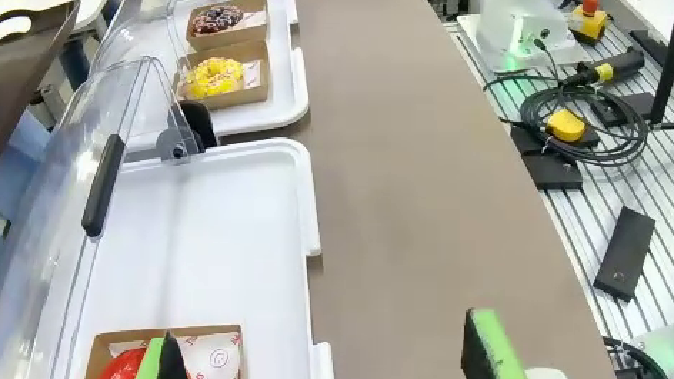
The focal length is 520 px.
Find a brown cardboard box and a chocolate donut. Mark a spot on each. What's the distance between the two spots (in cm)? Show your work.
Brown cardboard box: pixel (253, 52), depth ≈ 80.4 cm
Chocolate donut: pixel (217, 17), depth ≈ 86.2 cm
Difference in the image plane ≈ 10.1 cm
Depth difference = 86.2 - 80.4 = 5.8 cm
Total distance = sqrt(difference in the image plane^2 + depth difference^2) = sqrt(10.1^2 + 5.8^2) = 11.6 cm
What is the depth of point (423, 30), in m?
0.808
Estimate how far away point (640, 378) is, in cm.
44.3
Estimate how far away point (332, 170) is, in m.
0.606
